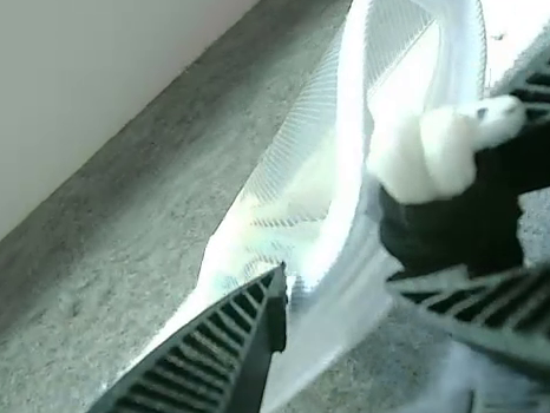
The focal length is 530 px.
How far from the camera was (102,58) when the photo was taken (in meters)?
0.466

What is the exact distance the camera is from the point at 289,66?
46.0cm

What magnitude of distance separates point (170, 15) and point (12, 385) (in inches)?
13.08

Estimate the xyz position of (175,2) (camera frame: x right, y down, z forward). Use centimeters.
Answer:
(-9.2, -18.8, 49.6)

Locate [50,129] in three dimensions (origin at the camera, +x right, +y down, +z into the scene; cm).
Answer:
(-18.8, -6.5, 45.5)

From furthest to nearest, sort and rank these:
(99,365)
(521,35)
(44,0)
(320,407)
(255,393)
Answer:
(44,0) > (521,35) > (99,365) > (320,407) > (255,393)

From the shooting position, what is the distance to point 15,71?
0.422 m

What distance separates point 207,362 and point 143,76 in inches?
17.26

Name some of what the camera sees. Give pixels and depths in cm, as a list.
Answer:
- white wall [66,59]: 44.6 cm

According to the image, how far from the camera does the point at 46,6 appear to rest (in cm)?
42.2

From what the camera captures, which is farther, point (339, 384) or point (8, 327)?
point (8, 327)

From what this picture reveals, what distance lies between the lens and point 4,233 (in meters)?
0.458

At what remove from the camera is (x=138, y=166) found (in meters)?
0.450

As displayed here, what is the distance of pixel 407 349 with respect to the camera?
257 mm

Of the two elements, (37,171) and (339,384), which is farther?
(37,171)

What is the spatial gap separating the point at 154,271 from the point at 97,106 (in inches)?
7.48

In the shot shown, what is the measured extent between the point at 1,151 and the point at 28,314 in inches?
5.41

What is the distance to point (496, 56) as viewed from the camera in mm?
368
